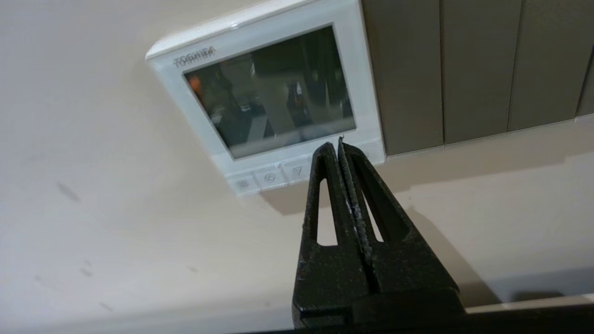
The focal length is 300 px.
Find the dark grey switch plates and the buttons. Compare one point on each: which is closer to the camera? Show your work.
Dark grey switch plates: at (477, 69), depth ≈ 12.0 cm
Buttons: at (270, 178), depth ≈ 15.8 cm
Depths: 12.0 < 15.8
Closer: dark grey switch plates
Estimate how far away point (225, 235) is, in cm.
22.2
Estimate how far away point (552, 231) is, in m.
0.217
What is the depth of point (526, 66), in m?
0.119
